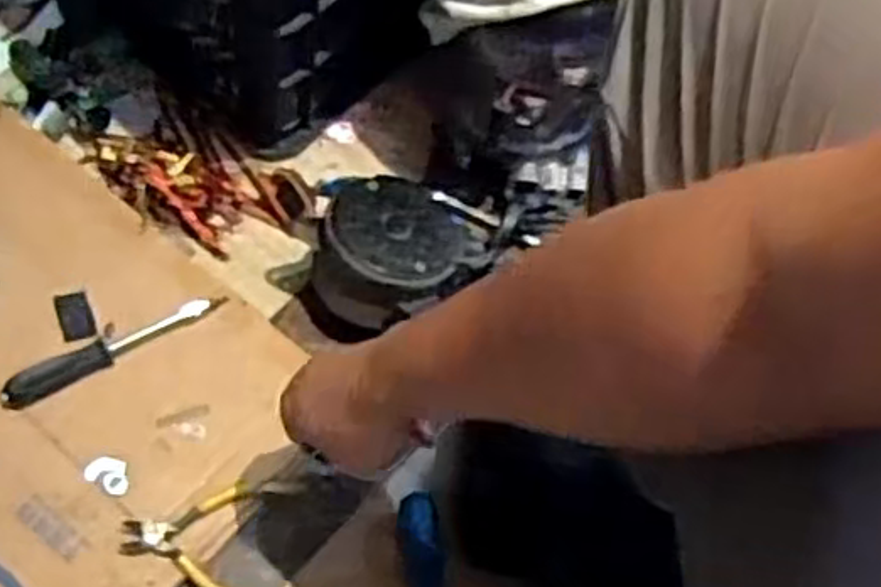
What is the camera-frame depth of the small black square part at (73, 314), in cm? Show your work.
Edges: (69, 292), (80, 341)
Physical size across the view ≈ 3.7 cm
Size in pixels = √((80 - 69)² + (341 - 292)²) = 50 px
Focal length ≈ 1060 px
Distance = focal length × physical size / size in pixels = 1060 × 3.7 / 50 = 78.4 cm
